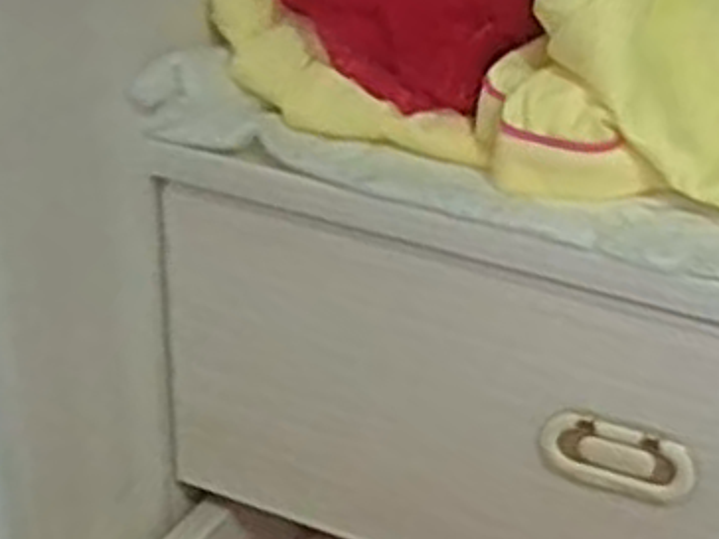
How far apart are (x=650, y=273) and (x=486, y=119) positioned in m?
0.111

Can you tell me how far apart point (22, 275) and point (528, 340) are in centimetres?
24.1

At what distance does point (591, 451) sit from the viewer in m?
0.558

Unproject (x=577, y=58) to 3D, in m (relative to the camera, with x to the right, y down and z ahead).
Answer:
(0.095, -0.091, 0.530)

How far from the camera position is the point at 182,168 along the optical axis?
61.4cm

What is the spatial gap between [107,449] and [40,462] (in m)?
0.046

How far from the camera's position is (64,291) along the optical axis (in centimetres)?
60.0

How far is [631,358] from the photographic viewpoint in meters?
0.597

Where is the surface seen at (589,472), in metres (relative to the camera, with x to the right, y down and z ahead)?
(0.107, 0.094, 0.565)

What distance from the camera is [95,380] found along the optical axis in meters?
0.634

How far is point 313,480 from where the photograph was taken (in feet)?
2.268

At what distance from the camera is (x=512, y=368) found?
0.633 metres

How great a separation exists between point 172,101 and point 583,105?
0.629ft

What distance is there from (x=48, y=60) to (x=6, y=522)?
214 millimetres

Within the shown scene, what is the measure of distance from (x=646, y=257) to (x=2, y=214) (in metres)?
0.270

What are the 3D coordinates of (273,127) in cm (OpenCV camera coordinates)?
(-3.8, -6.6, 58.6)

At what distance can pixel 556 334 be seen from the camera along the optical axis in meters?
0.614

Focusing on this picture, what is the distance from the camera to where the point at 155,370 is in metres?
0.668
